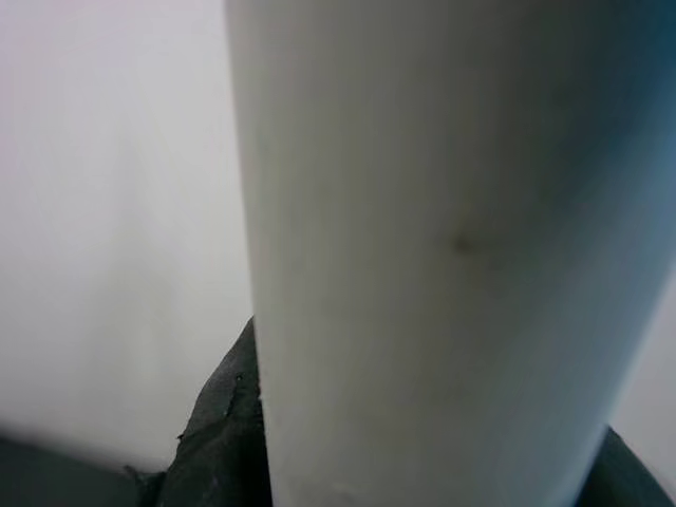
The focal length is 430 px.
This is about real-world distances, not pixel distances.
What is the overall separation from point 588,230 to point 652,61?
2.9 cm

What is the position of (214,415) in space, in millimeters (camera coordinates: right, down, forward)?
(-18, 23, 61)

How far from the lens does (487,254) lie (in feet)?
0.168

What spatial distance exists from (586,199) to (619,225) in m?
0.043

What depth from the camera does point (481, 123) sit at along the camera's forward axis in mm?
49

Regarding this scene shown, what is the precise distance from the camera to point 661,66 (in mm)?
63

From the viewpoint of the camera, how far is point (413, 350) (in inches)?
2.04

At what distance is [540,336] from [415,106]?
0.112ft

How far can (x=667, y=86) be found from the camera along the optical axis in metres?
0.067

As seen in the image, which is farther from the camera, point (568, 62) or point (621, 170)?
point (621, 170)

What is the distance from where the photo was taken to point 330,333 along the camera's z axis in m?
0.056

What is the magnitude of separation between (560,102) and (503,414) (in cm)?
3.9

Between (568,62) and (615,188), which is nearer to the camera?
(568,62)

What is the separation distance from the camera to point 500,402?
5.3cm

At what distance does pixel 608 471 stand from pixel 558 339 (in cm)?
1.9

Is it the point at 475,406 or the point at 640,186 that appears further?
the point at 640,186

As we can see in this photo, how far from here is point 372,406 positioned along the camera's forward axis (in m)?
0.053

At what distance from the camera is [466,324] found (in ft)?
0.168

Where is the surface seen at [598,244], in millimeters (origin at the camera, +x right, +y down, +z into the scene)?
(58, -2, 94)

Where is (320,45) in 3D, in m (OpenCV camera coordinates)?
(-0.003, -0.030, 0.061)
